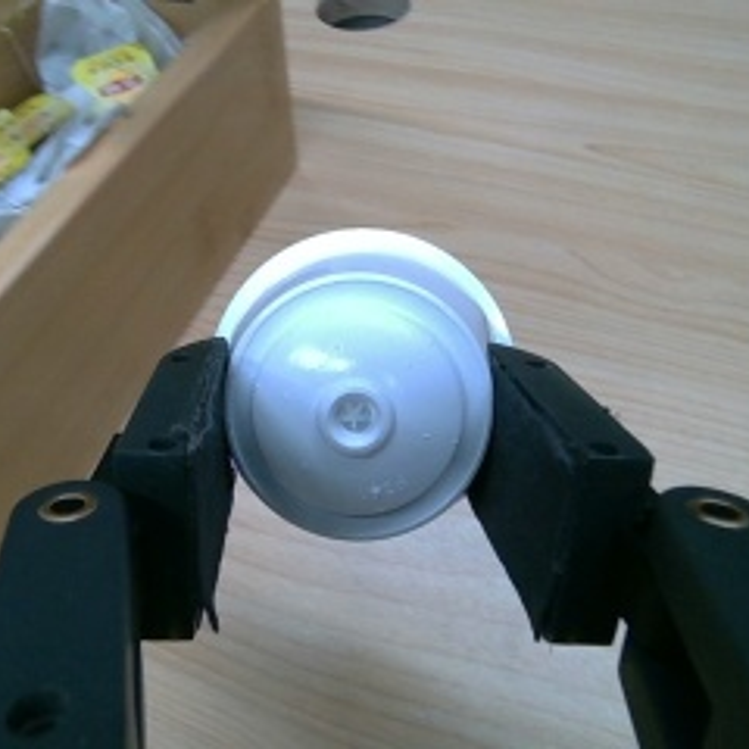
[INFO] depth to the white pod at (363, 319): 8.9 cm.
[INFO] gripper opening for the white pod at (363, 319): 3.6 cm.
